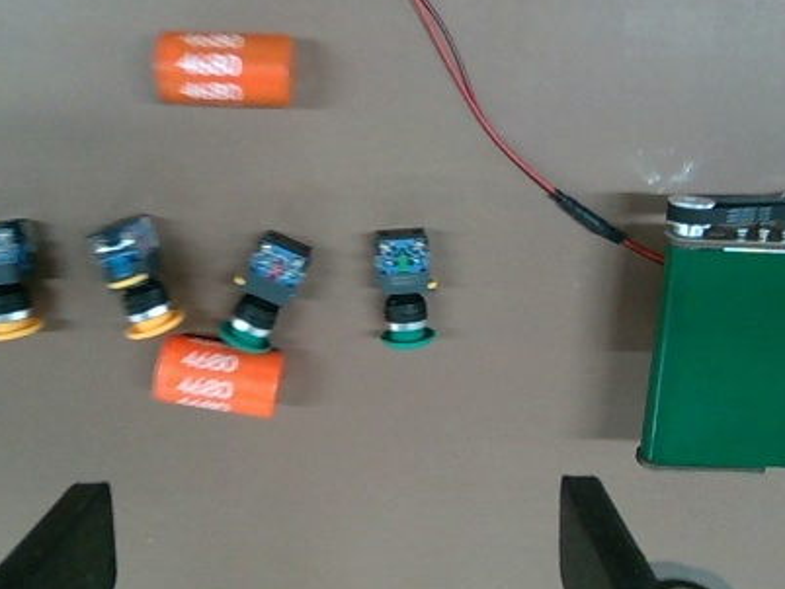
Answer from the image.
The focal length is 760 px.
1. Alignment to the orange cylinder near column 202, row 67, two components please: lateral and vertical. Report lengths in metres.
0.103 m left, 0.123 m up
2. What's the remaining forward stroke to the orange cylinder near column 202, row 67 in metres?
0.303 m
